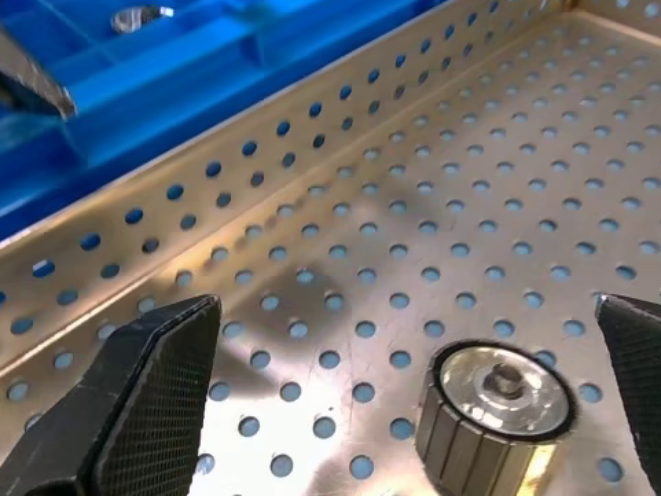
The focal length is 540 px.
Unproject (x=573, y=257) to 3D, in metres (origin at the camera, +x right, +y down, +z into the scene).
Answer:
(0.083, 0.003, 0.182)

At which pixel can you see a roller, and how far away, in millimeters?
(496, 418), 120 millimeters

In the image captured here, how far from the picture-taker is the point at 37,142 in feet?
0.527

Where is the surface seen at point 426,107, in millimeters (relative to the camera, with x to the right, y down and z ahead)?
(43, -62, 240)

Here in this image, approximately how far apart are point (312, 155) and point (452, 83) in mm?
83

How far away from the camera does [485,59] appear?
0.260 m

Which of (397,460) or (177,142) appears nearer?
(397,460)

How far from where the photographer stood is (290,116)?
0.197m

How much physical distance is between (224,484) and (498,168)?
0.493 feet

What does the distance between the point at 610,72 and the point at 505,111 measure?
5.9 centimetres

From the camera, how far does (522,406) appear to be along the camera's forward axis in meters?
0.122

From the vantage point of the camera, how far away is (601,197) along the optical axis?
0.198 m

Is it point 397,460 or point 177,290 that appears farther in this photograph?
point 177,290

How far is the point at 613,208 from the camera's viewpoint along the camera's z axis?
0.195 metres

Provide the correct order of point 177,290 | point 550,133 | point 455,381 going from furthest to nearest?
point 550,133, point 177,290, point 455,381

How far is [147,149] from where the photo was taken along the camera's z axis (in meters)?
0.184

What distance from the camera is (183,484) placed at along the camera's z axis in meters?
0.079

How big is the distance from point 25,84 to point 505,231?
151mm
